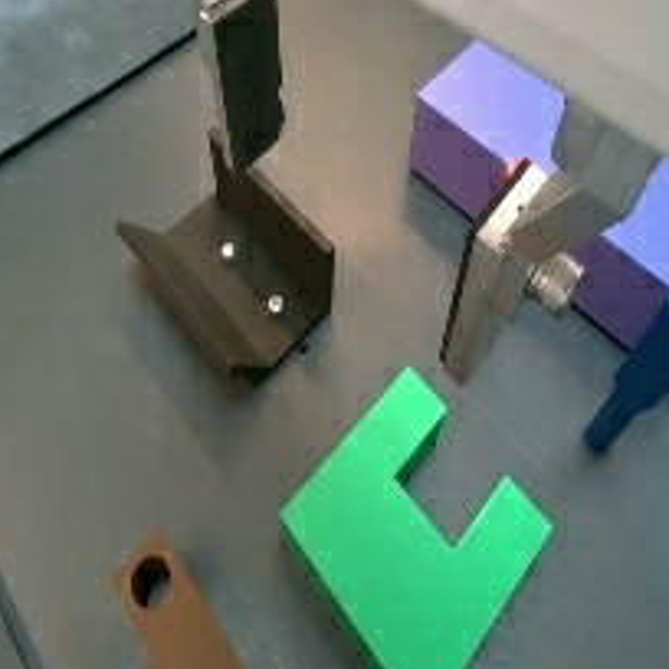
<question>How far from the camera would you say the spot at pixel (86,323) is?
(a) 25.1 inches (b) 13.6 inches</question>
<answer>(b)</answer>
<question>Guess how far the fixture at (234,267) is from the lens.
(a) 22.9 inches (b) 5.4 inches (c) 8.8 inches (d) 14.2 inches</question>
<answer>(d)</answer>
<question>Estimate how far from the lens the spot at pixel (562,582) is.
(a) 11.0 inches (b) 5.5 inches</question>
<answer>(a)</answer>
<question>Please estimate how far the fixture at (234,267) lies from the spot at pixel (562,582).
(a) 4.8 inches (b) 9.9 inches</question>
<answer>(b)</answer>
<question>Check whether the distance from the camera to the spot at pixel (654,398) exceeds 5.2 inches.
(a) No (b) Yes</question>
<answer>(b)</answer>
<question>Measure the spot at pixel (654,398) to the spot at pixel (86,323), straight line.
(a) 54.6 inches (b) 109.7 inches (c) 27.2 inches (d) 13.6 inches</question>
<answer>(d)</answer>
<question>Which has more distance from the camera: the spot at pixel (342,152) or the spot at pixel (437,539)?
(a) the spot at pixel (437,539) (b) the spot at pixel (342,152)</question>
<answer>(b)</answer>
